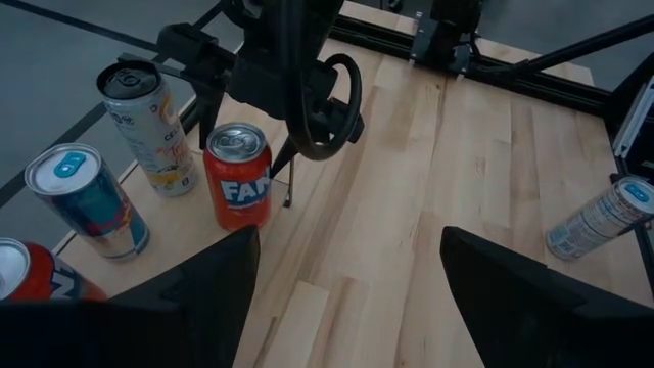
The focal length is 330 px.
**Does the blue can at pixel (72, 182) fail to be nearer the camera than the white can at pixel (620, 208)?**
No

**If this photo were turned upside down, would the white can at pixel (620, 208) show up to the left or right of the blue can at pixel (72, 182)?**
Left

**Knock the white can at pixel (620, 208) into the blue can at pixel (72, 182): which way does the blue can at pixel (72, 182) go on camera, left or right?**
Left

